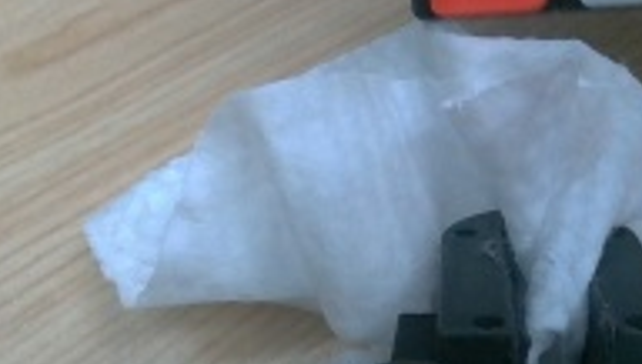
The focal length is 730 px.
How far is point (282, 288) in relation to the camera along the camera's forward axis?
9.9cm

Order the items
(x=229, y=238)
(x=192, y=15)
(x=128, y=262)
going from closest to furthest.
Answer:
(x=229, y=238) → (x=128, y=262) → (x=192, y=15)

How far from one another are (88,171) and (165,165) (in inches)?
0.62

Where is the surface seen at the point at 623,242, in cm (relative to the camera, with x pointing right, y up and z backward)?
(3.6, -0.7, -8.3)

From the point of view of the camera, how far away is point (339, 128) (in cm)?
8.8

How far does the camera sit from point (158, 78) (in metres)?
0.14

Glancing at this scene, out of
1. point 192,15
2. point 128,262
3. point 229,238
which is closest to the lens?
point 229,238

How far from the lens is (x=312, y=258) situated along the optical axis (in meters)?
0.09

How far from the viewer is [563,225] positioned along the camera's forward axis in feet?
0.26

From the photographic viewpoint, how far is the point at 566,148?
82 mm

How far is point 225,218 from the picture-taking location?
3.82 inches

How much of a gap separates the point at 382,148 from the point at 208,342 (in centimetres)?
4.7

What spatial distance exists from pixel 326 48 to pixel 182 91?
27mm

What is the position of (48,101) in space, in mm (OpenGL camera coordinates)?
(-48, 14, -145)

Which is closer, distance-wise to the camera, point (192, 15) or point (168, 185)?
point (168, 185)

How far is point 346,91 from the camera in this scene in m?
0.09

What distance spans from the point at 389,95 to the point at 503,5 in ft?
0.06

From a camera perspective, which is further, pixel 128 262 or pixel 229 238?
pixel 128 262

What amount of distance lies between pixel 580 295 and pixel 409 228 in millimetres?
22

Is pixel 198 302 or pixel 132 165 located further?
pixel 132 165

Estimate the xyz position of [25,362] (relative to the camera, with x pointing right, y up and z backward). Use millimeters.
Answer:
(-44, -28, -119)

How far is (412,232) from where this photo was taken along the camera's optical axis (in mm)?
87

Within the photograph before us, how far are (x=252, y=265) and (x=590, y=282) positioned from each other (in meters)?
0.04
